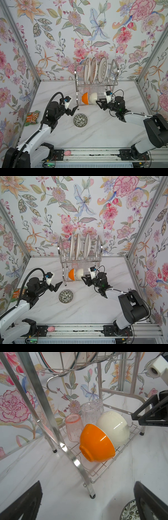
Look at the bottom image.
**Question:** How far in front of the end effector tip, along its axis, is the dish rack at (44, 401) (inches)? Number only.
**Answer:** 3.7

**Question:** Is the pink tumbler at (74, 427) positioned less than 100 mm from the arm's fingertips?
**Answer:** No

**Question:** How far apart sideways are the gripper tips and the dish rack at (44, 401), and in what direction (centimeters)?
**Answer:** left: 6.7

